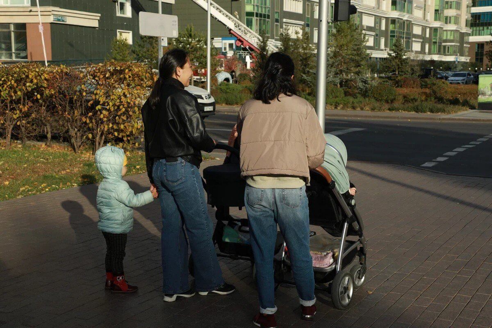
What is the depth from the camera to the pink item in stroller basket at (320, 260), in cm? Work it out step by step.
Edges: (312, 259), (333, 259)
Real size parallel to the image plane ≈ 16.7 cm
Apparent size = 333 - 312 = 21 px
Focal length ≈ 610 px
Distance from the camera = focal length × real size / apparent size = 610 × 16.7 / 21 = 485.1 cm
